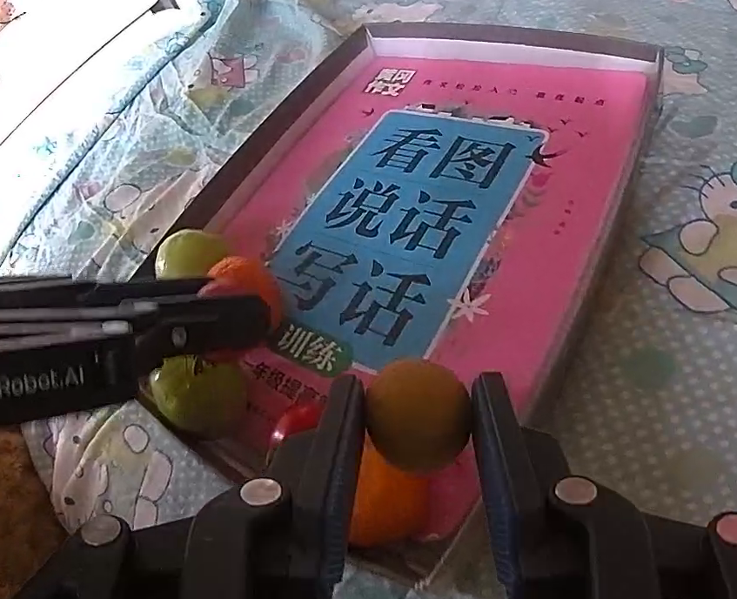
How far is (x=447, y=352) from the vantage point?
22.7 centimetres

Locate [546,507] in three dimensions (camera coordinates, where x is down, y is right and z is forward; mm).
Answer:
(33, 27, 77)

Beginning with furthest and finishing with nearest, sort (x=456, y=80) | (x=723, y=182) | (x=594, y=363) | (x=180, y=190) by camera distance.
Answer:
1. (x=180, y=190)
2. (x=456, y=80)
3. (x=723, y=182)
4. (x=594, y=363)

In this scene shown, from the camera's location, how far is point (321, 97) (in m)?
0.357

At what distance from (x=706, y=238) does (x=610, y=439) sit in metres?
0.110

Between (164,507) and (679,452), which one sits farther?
(164,507)

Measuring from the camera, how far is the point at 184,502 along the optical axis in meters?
0.235

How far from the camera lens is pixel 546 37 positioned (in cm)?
29.5

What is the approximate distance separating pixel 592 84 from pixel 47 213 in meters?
0.479

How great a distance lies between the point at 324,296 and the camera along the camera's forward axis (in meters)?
0.269

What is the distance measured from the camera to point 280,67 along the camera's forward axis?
429mm

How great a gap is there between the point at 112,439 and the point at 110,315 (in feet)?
0.562

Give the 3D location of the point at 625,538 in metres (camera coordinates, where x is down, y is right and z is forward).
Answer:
(0.036, 0.036, 0.066)

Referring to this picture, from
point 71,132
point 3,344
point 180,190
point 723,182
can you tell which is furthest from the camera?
point 71,132

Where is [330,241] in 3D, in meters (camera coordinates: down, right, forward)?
(-0.031, -0.021, 0.287)

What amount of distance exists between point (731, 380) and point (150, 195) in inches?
15.34

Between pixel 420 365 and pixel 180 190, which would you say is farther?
pixel 180 190

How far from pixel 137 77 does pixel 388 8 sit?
31.9cm

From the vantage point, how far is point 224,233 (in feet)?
1.059

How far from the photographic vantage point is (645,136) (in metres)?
0.227

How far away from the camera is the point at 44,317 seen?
12.6 cm

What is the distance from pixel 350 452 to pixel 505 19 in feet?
1.267

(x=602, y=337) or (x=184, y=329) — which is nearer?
(x=184, y=329)
